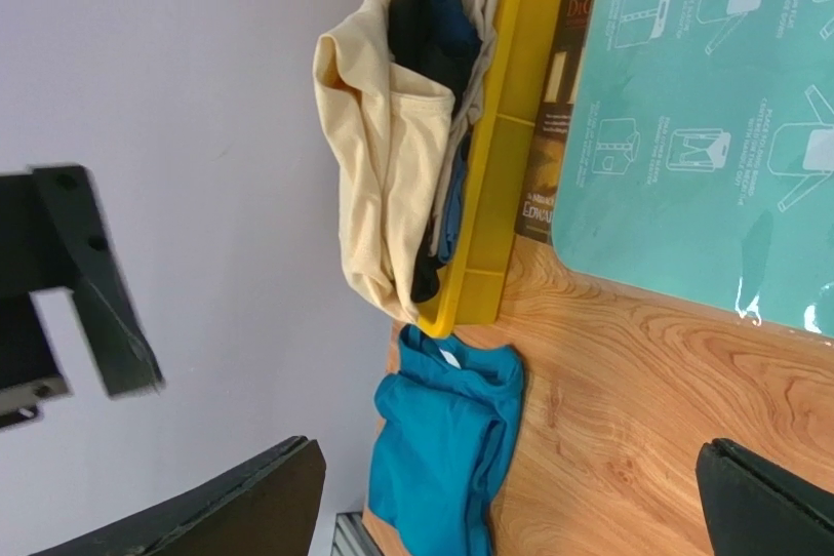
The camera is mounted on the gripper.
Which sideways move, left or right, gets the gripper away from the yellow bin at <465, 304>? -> Right.
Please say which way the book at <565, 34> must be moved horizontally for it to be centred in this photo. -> Left.
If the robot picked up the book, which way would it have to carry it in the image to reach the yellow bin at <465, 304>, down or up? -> Down.
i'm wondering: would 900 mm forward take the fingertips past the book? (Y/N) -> Y.
